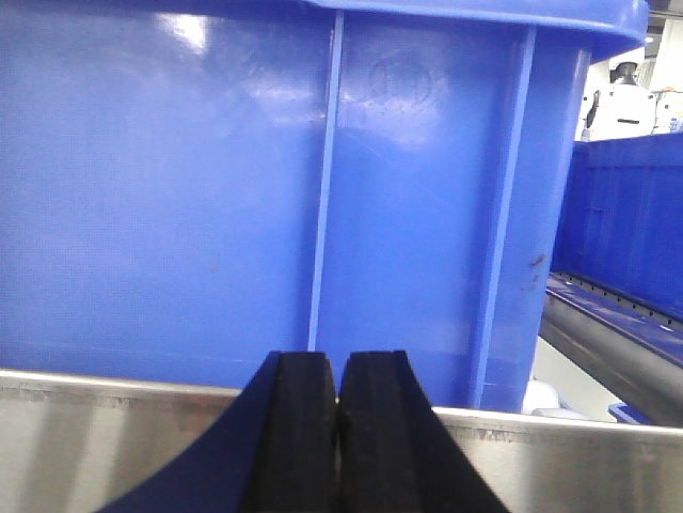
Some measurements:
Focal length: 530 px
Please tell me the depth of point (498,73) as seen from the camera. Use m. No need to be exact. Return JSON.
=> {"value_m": 0.19}
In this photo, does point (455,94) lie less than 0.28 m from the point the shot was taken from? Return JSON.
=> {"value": true}
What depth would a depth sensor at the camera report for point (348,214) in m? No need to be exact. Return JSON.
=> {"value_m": 0.20}
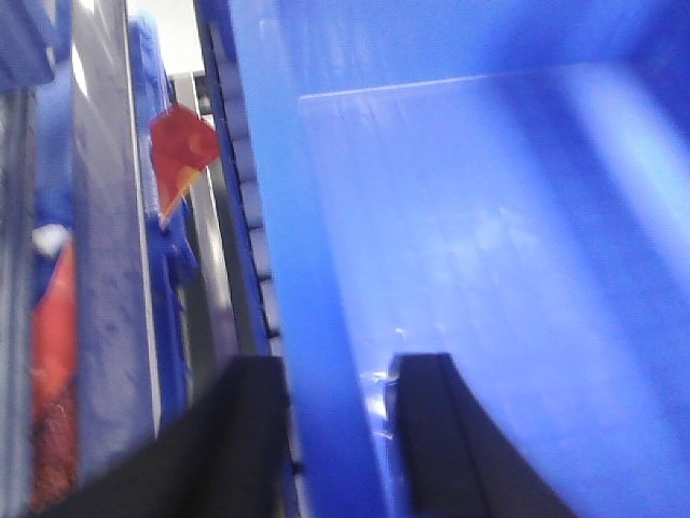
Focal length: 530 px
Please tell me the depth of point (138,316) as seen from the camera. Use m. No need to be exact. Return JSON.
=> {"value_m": 0.31}
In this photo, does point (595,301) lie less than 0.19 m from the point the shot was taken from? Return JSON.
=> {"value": false}
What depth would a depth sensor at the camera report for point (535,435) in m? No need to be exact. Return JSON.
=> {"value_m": 0.26}
